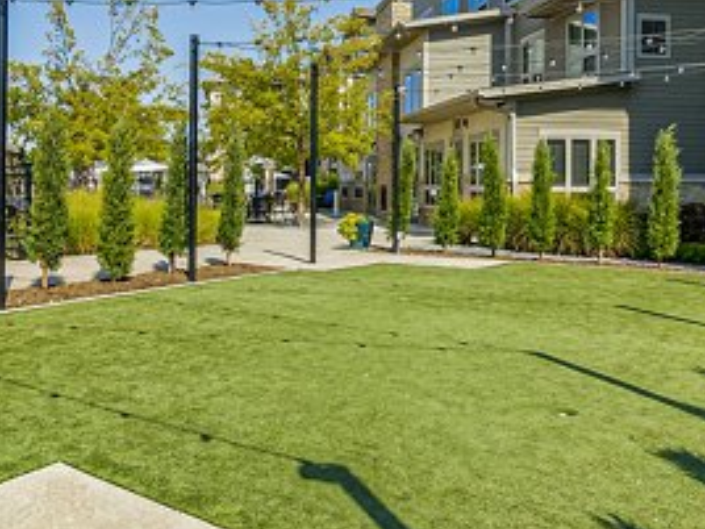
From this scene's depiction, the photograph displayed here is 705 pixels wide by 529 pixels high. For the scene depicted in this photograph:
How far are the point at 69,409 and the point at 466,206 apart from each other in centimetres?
1507

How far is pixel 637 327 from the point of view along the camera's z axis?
8547 mm

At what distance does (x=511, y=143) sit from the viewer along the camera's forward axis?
19.6 metres

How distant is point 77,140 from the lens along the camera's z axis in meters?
27.1

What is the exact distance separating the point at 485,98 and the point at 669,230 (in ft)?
21.9

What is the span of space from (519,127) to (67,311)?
13546 millimetres

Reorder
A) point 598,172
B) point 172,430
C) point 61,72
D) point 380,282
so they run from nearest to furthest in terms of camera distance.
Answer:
point 172,430 → point 380,282 → point 598,172 → point 61,72

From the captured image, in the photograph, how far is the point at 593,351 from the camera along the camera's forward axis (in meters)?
7.30

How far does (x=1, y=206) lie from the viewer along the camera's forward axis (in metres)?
9.34

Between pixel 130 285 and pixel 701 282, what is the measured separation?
9.38m

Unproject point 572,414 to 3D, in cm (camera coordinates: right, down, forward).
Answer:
(152, 103, 529)

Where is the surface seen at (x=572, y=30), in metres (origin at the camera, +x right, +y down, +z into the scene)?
(6.01, -6.48, 20.34)

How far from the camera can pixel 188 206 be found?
13.2 meters

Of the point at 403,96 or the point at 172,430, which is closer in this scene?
the point at 172,430

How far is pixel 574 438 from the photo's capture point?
4785 mm

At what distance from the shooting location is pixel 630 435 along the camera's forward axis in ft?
15.9

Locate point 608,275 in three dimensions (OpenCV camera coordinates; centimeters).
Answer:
(458, 16, 1356)

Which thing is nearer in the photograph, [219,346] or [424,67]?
[219,346]

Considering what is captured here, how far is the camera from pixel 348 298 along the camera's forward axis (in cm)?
1069

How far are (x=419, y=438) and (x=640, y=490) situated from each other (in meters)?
1.32

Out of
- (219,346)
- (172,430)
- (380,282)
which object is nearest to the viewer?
(172,430)

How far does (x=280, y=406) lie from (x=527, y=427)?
1.71 meters

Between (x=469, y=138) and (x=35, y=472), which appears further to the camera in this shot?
(x=469, y=138)
